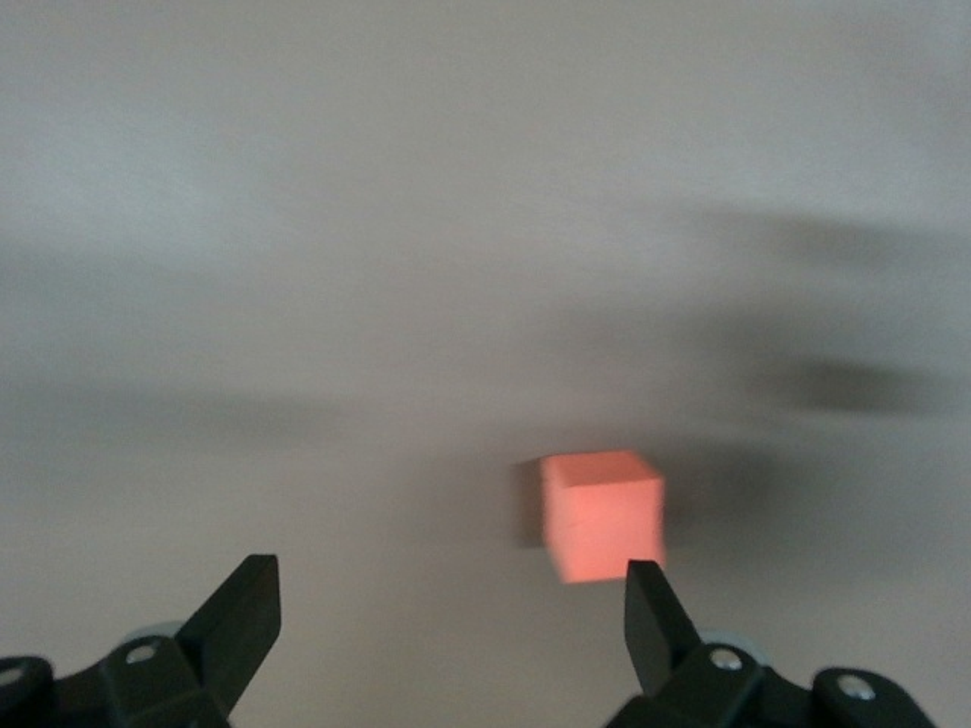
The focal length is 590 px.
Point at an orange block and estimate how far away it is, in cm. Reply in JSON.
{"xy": [601, 496], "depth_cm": 35.1}
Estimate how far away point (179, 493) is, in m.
0.389
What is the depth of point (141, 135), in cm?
34.9
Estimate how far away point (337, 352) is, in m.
0.382
